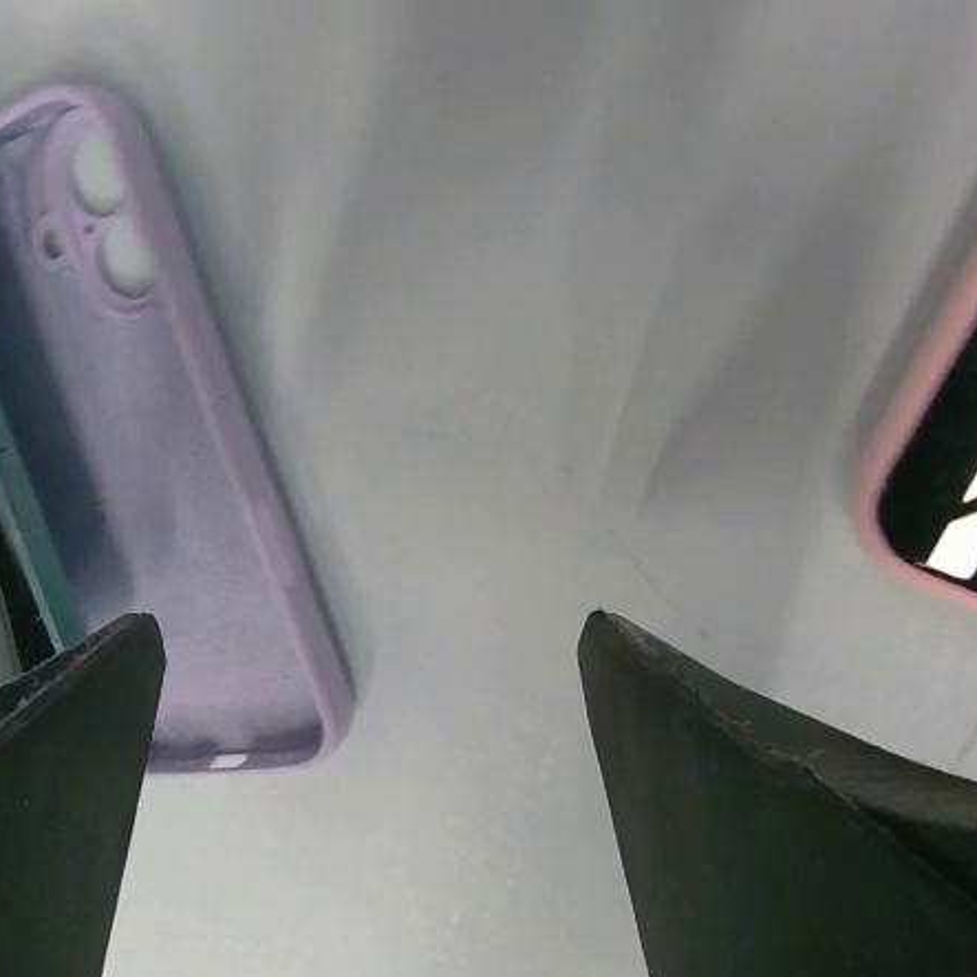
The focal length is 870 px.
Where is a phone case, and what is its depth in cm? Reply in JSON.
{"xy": [173, 528], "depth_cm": 20.0}
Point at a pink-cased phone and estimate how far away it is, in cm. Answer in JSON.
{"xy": [967, 473], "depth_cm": 12.6}
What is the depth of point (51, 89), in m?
0.171
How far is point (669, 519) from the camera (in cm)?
15.7
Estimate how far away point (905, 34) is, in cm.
12.0
